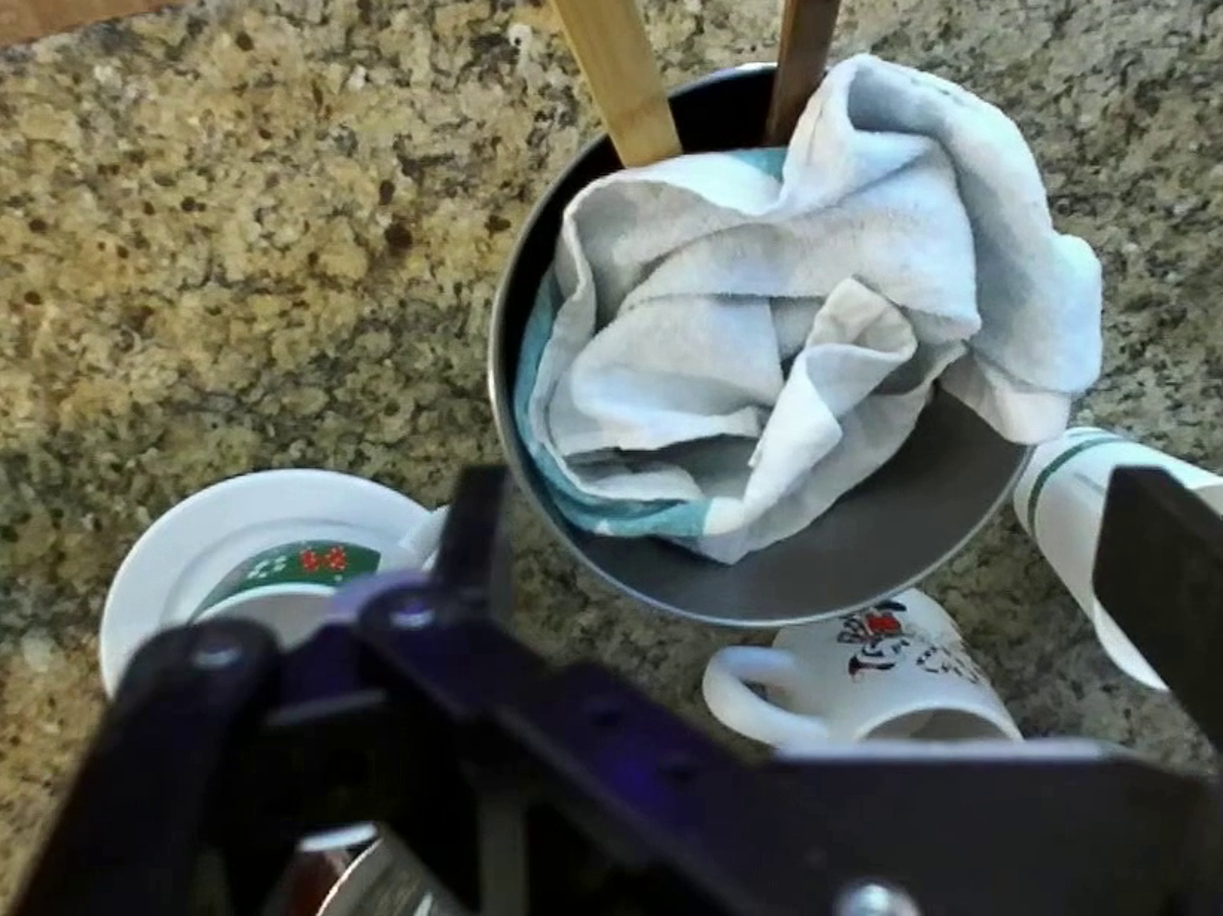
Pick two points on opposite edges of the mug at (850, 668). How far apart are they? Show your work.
Real size ≈ 12.2 cm
Endpoints: (703, 672), (976, 665)
Size in the image = √((976 − 703)² + (672 − 665)²) = 273 px
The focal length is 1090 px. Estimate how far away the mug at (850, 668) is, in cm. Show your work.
Distance = focal length × real size / size in the image = 1090 × 12.2 / 273 = 48.7 cm
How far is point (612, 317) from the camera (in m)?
0.38
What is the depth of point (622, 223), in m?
0.35
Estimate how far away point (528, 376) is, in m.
0.39
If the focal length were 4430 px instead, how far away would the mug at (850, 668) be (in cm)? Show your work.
Distance = focal length × real size / size in the image = 4430 × 12.2 / 273 = 198.0 cm
